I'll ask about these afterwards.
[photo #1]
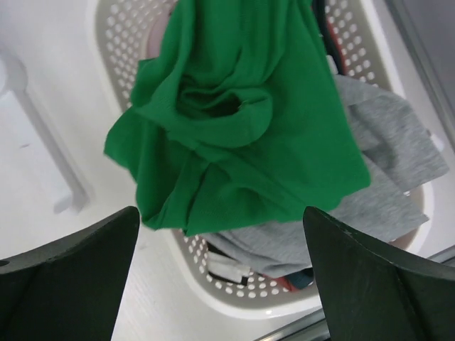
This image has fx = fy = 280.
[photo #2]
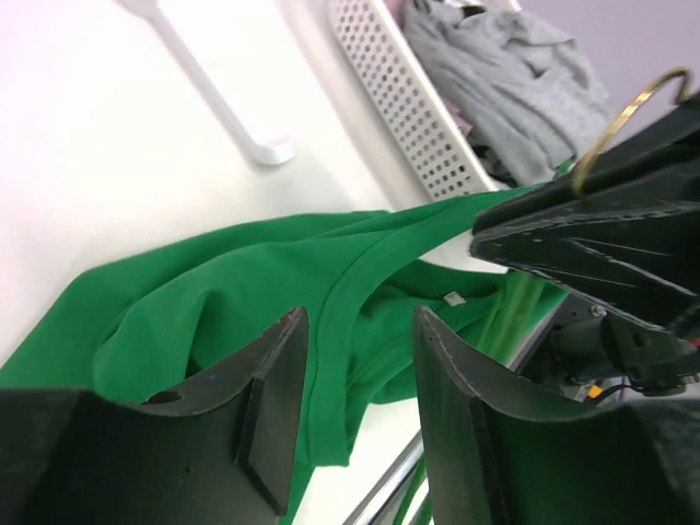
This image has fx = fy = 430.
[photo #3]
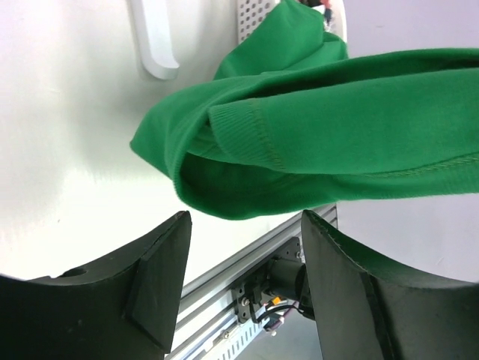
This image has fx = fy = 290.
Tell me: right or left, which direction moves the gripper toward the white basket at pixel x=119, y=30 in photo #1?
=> Left
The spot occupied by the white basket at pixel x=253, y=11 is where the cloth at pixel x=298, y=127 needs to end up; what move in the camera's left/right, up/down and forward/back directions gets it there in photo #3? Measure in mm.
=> Left by 9 mm, up by 203 mm, forward by 267 mm
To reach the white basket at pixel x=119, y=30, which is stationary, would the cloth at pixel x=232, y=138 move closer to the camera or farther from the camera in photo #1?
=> Farther
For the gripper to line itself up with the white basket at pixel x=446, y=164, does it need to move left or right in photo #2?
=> Right
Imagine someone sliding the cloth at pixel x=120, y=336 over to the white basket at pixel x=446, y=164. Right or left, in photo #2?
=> Right
